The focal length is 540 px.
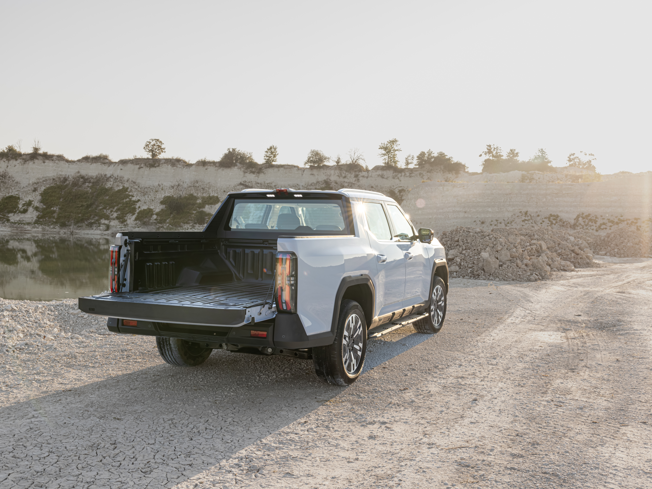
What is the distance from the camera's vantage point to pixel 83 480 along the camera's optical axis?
356cm

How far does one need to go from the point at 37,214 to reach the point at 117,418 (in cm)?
7370

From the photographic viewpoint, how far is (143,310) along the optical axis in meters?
4.97

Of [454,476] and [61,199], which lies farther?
[61,199]

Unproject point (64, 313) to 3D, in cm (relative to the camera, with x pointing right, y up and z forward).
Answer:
(-480, -127, 994)

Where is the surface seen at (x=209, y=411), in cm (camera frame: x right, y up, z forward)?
(-108, -155, 501)

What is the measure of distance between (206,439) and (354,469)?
126cm

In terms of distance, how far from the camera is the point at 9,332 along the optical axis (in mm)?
7920

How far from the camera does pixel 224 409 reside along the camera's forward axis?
5062 millimetres

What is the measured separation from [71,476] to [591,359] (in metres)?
6.34

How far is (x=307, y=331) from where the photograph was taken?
4.86 m

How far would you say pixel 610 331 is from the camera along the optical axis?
905cm

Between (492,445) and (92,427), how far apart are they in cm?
330

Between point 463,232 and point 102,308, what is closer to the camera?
point 102,308

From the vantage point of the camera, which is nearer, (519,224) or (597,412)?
(597,412)

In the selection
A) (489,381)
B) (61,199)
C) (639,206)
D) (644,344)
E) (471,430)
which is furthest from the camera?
(61,199)

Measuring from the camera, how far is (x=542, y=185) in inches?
1855

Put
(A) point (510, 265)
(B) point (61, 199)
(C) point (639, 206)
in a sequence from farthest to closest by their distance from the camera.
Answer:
(B) point (61, 199) > (C) point (639, 206) > (A) point (510, 265)

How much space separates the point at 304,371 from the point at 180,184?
68.6 metres

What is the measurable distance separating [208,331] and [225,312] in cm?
55

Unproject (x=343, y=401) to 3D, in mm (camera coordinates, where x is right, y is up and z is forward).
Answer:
(172, -1567, 5357)

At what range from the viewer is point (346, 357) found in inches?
224

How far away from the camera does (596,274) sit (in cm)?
1934
